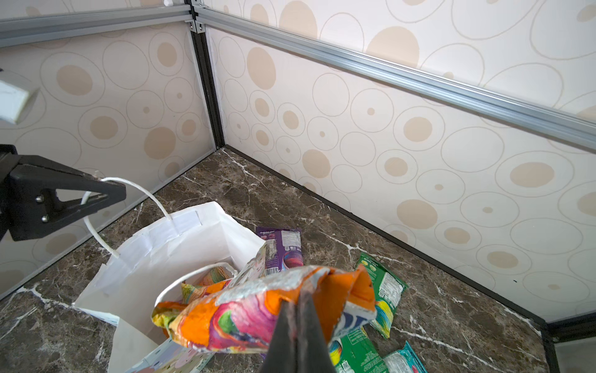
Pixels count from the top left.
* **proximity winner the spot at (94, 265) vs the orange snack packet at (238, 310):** The orange snack packet at (238, 310)
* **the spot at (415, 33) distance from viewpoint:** 0.386 m
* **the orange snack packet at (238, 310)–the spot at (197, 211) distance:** 0.279 m
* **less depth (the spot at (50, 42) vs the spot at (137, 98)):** The spot at (50, 42)
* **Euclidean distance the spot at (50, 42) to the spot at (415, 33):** 0.700 m
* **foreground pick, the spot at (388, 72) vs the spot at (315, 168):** The spot at (388, 72)
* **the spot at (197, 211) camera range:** 0.346 m
